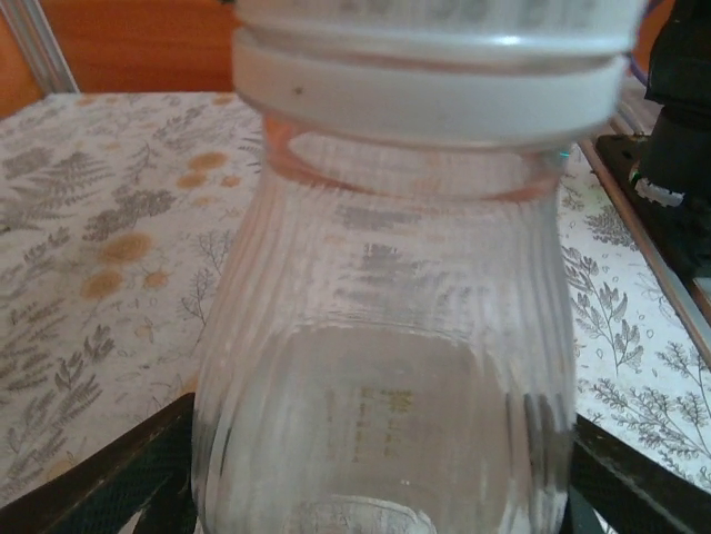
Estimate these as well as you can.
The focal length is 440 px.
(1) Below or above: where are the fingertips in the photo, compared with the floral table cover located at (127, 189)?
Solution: below
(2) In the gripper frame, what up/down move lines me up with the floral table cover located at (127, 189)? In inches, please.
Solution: down: 1.7 inches
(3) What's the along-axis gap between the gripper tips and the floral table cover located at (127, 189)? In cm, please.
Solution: 32.5 centimeters
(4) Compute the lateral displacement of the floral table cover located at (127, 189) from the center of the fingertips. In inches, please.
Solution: left: 8.7 inches
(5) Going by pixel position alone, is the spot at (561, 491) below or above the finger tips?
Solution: below
